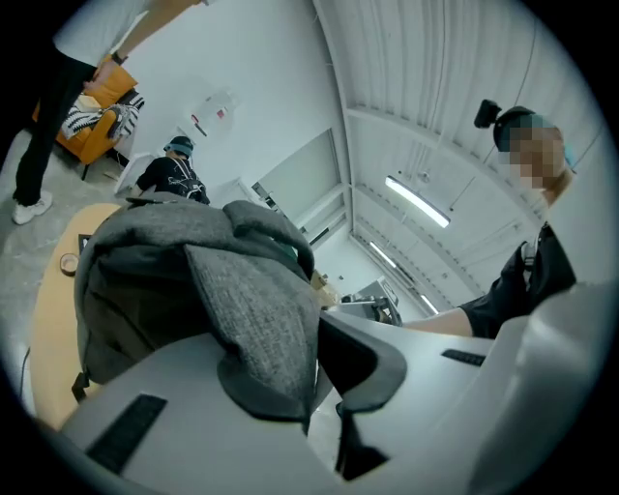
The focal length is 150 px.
The point at (234, 139) has a depth from the camera of 1.30 metres.
Comparing the point at (329, 270) and the point at (337, 161), the smaller distance from the camera belongs to the point at (337, 161).
The point at (357, 245) sits 5.29 metres from the camera.
The camera sees the point at (372, 153) at a depth of 2.11 metres.
The camera sees the point at (339, 179) at a depth of 3.20 metres.
Going straight from the point at (339, 179) to the point at (329, 270) covers 3.34 metres.
The straight-line distance between the point at (438, 232) and the point at (337, 161) is 2.34 metres.
